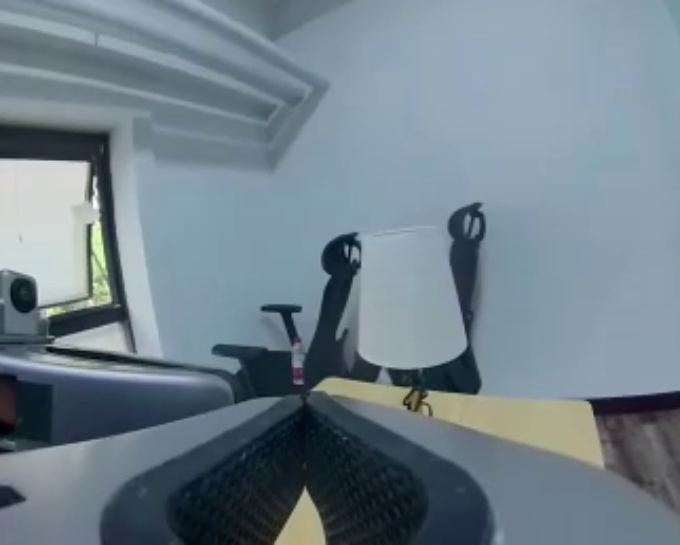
Input: How far apart, point to point, are the table at (x=522, y=425) and the lamp at (x=412, y=298)? [feet] Tell me briefly.
Output: I get 1.2 feet.
Input: does the camera sit more than 1.3 feet from the table at (x=522, y=425)
Output: yes
Input: I need to know: is pixel (x=427, y=224) over 10 feet from the camera?
Output: no
Input: which one closer to camera, pixel (x=541, y=36) or the lamp at (x=412, y=298)? Tell me briefly.
Output: The lamp at (x=412, y=298), it seems.
Input: Tell me: pixel (x=267, y=20) or pixel (x=543, y=17), which is nearer the camera? Tell me briefly.
Output: That's pixel (x=543, y=17).
